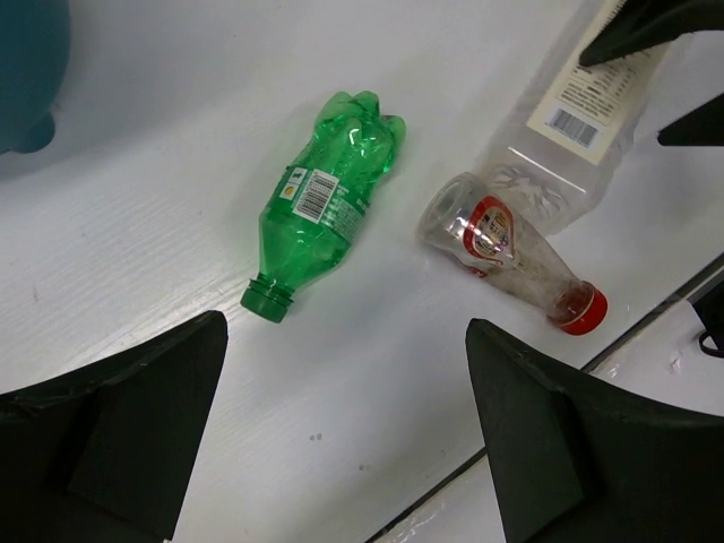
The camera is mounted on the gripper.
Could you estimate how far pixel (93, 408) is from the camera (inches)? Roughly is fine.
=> 3 in
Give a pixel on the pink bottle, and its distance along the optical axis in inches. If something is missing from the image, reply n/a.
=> n/a
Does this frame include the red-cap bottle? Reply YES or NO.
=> YES
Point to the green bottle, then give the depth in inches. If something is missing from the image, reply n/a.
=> (328, 204), 11 in
